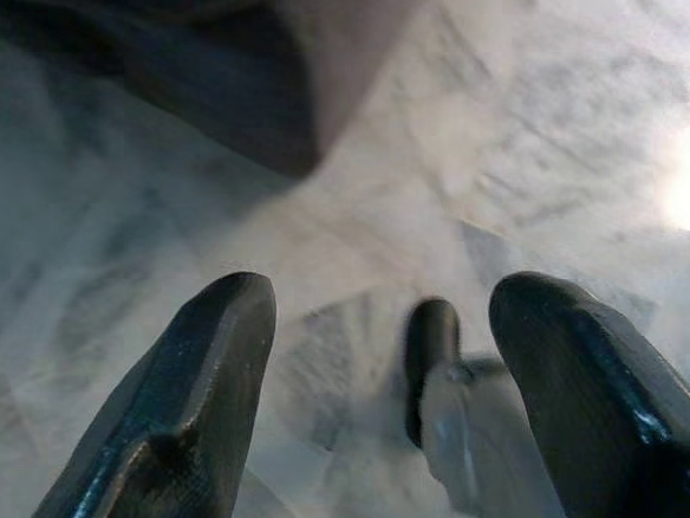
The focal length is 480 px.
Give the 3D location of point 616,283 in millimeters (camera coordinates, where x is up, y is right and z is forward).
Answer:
(-32, 358, 625)

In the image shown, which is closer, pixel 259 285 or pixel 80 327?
pixel 259 285

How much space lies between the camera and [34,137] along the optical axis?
0.921 m

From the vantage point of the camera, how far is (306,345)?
641 millimetres

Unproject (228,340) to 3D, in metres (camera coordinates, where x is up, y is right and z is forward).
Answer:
(-0.012, -0.017, 0.071)

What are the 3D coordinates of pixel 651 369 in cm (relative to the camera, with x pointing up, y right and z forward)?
(-1.5, 4.1, 6.3)

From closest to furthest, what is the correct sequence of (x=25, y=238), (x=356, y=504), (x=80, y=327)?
1. (x=356, y=504)
2. (x=80, y=327)
3. (x=25, y=238)

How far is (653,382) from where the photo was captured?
0.200 feet

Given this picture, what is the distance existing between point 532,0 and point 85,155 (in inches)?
31.66

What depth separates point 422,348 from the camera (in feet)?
1.986

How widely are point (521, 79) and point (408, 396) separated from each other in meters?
0.458

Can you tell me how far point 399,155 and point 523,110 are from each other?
0.182 meters

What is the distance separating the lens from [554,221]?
63.8 cm

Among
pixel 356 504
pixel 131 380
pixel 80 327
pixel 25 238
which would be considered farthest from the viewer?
pixel 25 238

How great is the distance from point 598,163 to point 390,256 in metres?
0.309

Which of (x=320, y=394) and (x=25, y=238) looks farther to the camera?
(x=25, y=238)

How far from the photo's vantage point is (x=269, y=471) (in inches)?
24.64

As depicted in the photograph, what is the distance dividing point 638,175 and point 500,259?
221 millimetres

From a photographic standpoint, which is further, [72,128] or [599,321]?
[72,128]

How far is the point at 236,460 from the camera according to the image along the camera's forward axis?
76mm

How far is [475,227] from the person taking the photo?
2.110 feet

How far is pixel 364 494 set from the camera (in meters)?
0.617

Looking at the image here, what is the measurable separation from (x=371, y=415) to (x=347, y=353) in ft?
0.283
